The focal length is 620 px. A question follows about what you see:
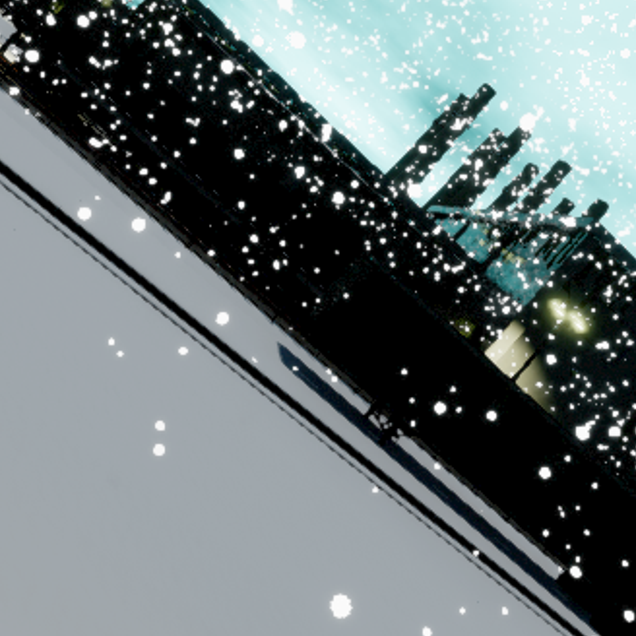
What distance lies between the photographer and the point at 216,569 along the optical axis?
6.34m

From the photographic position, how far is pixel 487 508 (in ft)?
82.2

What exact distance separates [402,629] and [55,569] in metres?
5.52

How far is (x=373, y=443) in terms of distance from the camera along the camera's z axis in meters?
17.0

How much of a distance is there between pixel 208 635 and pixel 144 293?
8137 millimetres

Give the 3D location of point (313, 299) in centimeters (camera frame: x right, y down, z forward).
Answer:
(-19, -102, 2830)

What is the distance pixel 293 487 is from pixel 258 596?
11.5 feet

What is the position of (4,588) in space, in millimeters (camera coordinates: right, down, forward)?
(-1965, 1658, 4197)

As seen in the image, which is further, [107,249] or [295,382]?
[295,382]

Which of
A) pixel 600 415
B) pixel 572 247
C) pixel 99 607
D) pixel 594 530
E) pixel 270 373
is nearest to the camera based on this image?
pixel 99 607

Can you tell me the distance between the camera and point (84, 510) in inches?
215

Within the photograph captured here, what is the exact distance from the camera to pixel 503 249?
1858 inches

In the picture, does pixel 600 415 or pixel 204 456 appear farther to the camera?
pixel 600 415

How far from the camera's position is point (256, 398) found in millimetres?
12833

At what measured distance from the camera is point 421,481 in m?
17.7

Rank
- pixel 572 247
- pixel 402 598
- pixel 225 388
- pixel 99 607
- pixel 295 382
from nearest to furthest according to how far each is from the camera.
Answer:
pixel 99 607, pixel 402 598, pixel 225 388, pixel 295 382, pixel 572 247

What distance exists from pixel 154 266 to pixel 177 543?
30.2 ft

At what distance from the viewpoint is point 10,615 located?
13.4ft

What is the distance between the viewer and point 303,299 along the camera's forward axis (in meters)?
28.3

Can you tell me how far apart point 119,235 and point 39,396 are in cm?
855

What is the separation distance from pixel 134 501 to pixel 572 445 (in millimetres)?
14677

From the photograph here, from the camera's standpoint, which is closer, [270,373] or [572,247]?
[270,373]

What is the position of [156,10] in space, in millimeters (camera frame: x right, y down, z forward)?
(-11168, -21353, 40571)
